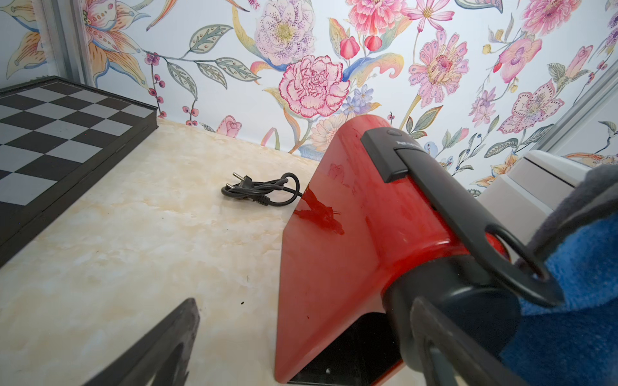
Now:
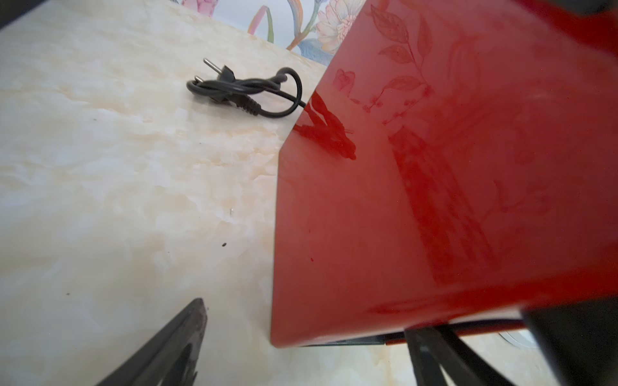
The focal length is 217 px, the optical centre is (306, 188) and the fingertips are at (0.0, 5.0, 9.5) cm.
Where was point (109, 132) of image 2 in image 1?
[170, 225]
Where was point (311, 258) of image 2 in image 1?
[307, 315]
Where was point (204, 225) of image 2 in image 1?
[229, 288]
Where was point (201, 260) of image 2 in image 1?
[226, 313]
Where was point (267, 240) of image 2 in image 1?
[273, 300]
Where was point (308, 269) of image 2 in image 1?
[305, 324]
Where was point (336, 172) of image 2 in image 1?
[328, 244]
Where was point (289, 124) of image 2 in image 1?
[290, 210]
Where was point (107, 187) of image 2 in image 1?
[169, 262]
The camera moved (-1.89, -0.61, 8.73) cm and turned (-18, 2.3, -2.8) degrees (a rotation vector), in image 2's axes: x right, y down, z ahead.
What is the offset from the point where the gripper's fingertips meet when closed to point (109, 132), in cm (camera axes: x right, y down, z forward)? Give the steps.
Same point in image 1: (170, 225)
Lens distortion: small
Without the rotation = (170, 225) rotated by (18, -2.3, 2.8) degrees = (157, 149)
Disparity in x = 157 - 109 = 48 px
Pixels from centre = 157 - 306 = -149 px
Depth = (focal length * move right - pixels from centre * move ahead) / disparity = (217 * (-1.89) - (-149) * 8.73) / 48 = (-410.13 - (-1300.77)) / 48 = 890.64 / 48 = 18.6 cm
Right of the camera: about -17.0 cm
Down from the camera: about -4.5 cm
Offset = (right, down, depth) - fingertips = (-17.0, -4.5, 18.6) - (0.0, 5.0, 9.5) = (-17.0, -9.5, 9.1) cm
Would closing now pinch that exact spot? no
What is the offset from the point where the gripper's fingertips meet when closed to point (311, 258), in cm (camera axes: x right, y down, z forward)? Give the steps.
Same point in image 1: (307, 315)
Lens distortion: small, but non-square pixels can throw off triangulation
Depth by eye: about 13.0 cm
Right of the camera: about 0.3 cm
Down from the camera: about 3.9 cm
Offset = (right, down, depth) - fingertips = (0.3, 3.9, 13.0) - (0.0, 5.0, 9.5) = (0.3, -1.1, 3.5) cm
Would closing now pinch that exact spot? no
